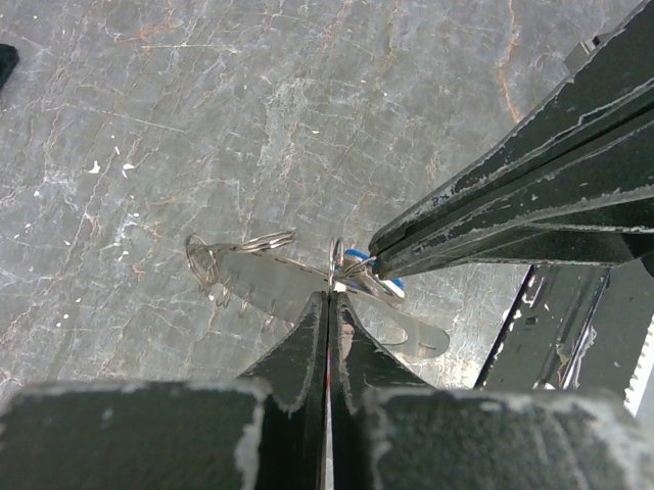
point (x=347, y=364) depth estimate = 0.088 metres
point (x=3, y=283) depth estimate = 0.322 metres
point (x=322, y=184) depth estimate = 0.379 metres
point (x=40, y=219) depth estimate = 0.338 metres
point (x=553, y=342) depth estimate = 0.367 metres
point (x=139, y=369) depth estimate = 0.319 metres
